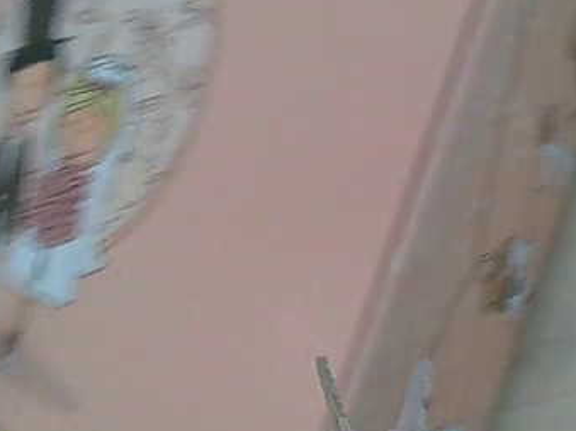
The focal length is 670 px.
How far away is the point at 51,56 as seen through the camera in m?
0.211

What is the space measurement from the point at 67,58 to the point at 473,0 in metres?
0.125

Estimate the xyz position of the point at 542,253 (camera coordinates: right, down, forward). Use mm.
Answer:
(81, 12, 205)

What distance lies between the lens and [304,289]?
0.467 feet

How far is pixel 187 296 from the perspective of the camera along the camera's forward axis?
0.161m

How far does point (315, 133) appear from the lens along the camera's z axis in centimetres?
15.0

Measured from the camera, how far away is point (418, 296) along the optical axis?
0.142 metres

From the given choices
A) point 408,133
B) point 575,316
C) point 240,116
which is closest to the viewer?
point 408,133

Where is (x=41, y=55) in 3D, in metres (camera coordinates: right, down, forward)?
(-0.075, -0.049, 0.215)

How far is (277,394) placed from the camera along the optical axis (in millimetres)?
141

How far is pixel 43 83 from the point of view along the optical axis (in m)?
0.211

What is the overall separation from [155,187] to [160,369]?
46mm

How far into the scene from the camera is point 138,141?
0.596 ft

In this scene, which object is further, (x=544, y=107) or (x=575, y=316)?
(x=575, y=316)

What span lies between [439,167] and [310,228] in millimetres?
31

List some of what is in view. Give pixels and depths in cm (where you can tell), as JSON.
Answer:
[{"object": "key", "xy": [332, 399]}, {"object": "pink tin", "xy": [245, 151], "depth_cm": 16.0}]

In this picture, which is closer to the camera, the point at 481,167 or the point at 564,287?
the point at 481,167

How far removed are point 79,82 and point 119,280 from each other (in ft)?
0.207
